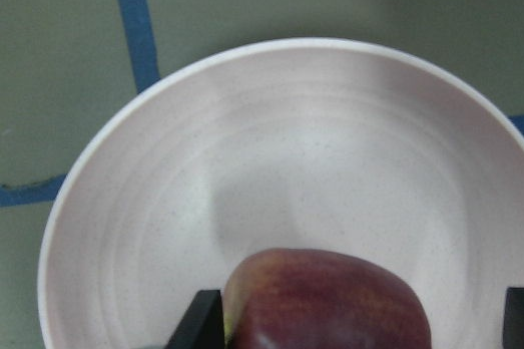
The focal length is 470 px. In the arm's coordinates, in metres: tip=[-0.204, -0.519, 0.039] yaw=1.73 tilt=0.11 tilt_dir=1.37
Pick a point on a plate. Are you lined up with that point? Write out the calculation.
Plate: at (346, 146)
Going straight down, the gripper lands at: (362, 301)
Offset right in the image ≈ -0.001 m
Offset up in the image ≈ 0.047 m
Image right, in the arm's axes = (cos(yaw), sin(yaw)) = (cos(1.73), sin(1.73)) = (-0.159, 0.987)
Image up, in the arm's axes = (-sin(yaw), cos(yaw)) = (-0.987, -0.159)
Move = offset right × image right + offset up × image up = -0.001 × (-0.159, 0.987) + 0.047 × (-0.987, -0.159) = (-0.046, -0.008) m
New position = tip + move = (-0.204, -0.519) + (-0.046, -0.008) = (-0.250, -0.527) m
Distance to move = √((-0.046)² + (-0.008)²) = 0.047 m
Lined up (within 0.02 m)? 0.047 ≥ 0.02, so no
